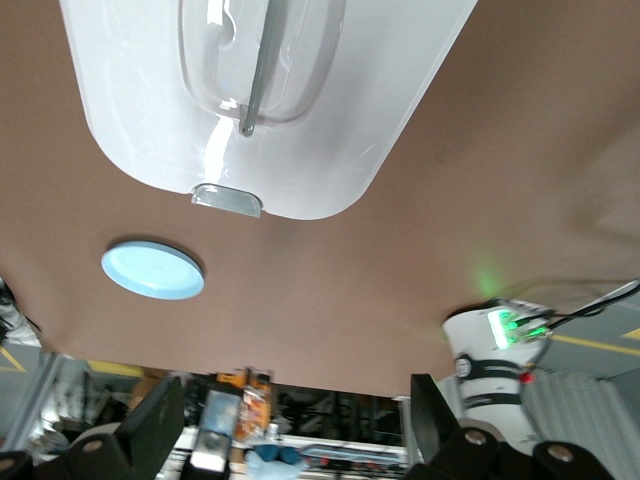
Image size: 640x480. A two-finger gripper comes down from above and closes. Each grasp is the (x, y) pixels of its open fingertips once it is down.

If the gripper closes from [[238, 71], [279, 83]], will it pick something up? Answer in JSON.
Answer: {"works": true}

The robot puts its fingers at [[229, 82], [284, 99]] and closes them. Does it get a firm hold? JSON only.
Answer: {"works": true}

